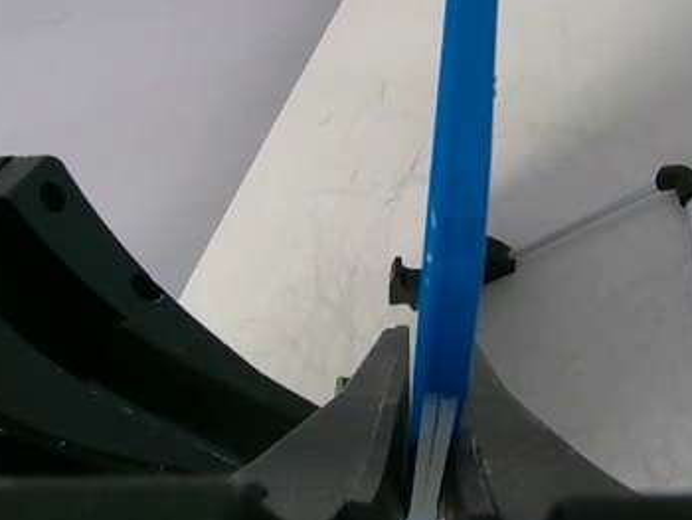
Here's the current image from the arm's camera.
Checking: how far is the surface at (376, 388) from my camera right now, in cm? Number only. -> 11.1
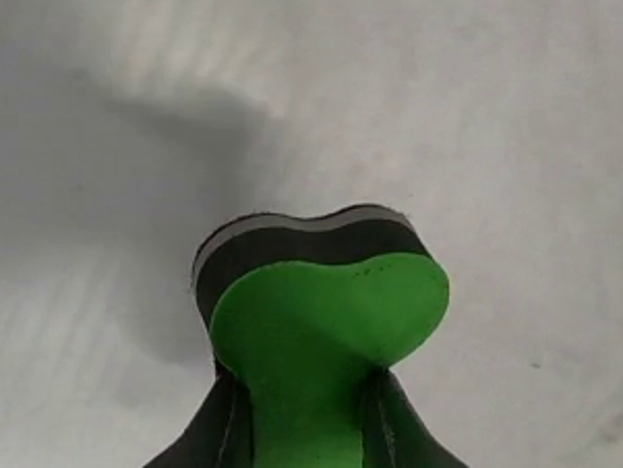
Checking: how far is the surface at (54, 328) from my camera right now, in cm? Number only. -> 17.3
